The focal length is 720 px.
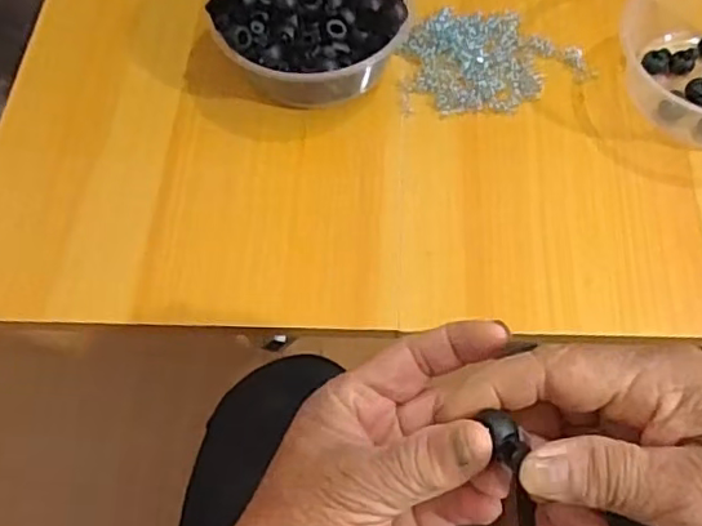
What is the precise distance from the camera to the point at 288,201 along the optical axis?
49.3cm

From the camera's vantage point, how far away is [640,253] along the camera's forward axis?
0.455m

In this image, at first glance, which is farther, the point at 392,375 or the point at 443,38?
the point at 443,38

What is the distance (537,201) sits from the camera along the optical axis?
47.8cm

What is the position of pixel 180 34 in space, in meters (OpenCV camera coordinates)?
(-0.136, -0.182, 0.572)

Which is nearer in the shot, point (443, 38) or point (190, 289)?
point (190, 289)

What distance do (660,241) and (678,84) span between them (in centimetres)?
13.3

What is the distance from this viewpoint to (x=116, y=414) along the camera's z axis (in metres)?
0.958

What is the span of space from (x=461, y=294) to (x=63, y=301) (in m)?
0.254

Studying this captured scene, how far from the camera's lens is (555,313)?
1.439 ft

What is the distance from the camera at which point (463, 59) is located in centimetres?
52.8

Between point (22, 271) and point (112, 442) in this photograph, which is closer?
point (22, 271)

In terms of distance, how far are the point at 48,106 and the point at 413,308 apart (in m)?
0.312

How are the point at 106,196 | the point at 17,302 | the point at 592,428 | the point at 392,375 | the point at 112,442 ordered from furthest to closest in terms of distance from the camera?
1. the point at 112,442
2. the point at 106,196
3. the point at 17,302
4. the point at 392,375
5. the point at 592,428

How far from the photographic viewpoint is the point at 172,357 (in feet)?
3.201

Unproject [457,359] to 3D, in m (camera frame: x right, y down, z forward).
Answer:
(0.045, 0.040, 0.300)

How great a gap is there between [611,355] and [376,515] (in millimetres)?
100

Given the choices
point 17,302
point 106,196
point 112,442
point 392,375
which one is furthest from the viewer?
point 112,442

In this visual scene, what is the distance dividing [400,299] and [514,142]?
144mm

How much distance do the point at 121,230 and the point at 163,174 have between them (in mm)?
50

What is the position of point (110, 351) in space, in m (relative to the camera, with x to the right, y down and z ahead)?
(-0.319, 0.117, 0.967)

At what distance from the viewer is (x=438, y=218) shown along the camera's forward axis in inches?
18.70

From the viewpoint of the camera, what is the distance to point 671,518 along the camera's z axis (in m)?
0.224
